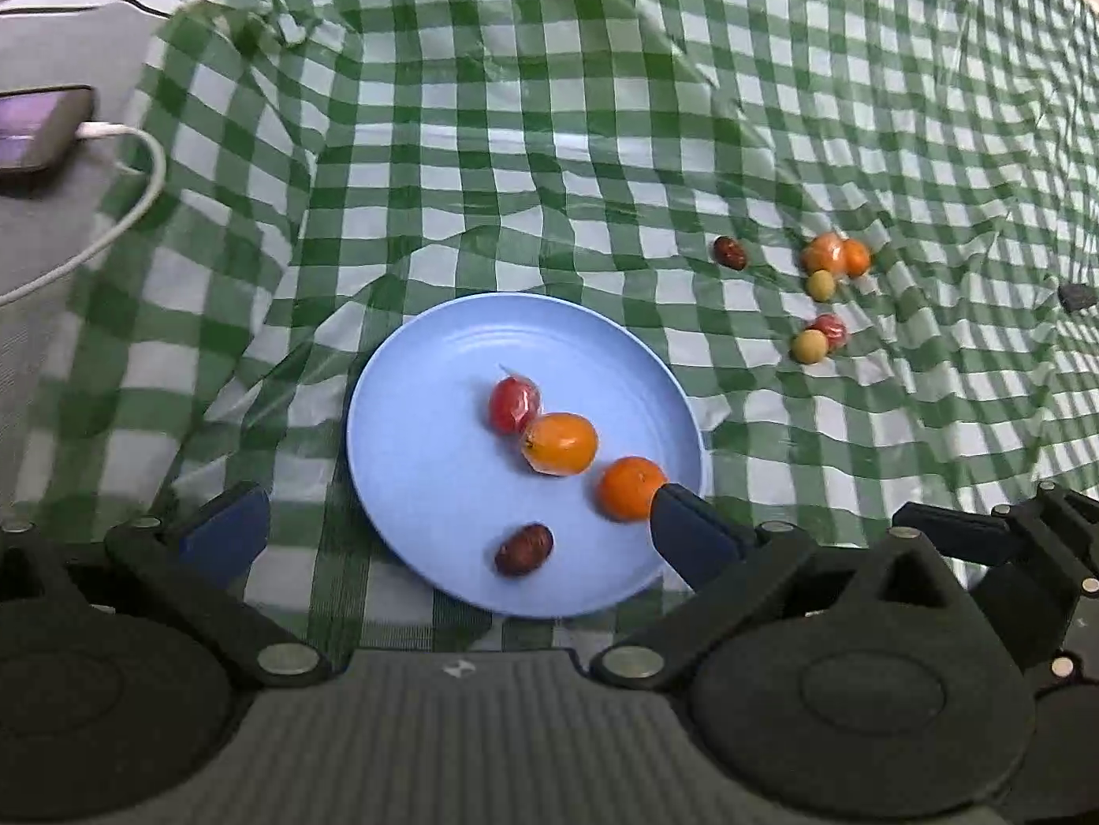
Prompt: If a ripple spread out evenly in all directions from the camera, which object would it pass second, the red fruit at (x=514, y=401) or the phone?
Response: The red fruit

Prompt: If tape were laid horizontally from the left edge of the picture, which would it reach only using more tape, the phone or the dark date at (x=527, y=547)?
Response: The dark date

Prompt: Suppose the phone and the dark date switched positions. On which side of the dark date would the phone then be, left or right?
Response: Right

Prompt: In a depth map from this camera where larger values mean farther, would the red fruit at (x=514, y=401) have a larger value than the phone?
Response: Yes

